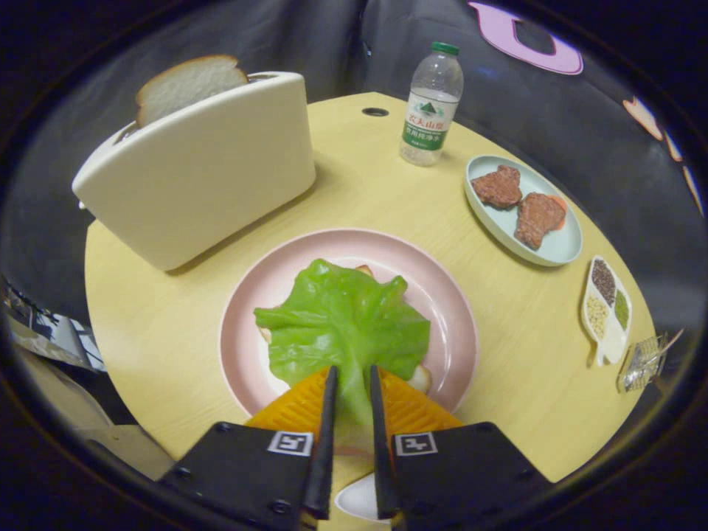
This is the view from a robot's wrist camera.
Input: For the log: distance between the pink plate at (x=253, y=353) and pixel (x=410, y=366)? (Unit: metres)
Output: 0.121
Input: Do you think the pink plate at (x=253, y=353) or the lettuce leaf at (x=341, y=321) is closer to the camera?
Output: lettuce leaf
Input: Could you check which is nearer to the camera, pixel (x=195, y=261) or pixel (x=493, y=367)?
Output: pixel (x=493, y=367)
Input: Report the depth value at pixel (x=303, y=158). (Unit: metres)
Output: 0.213
Input: Please report the distance between the lens and pixel (x=262, y=303). (Unit: metres)
Output: 0.190
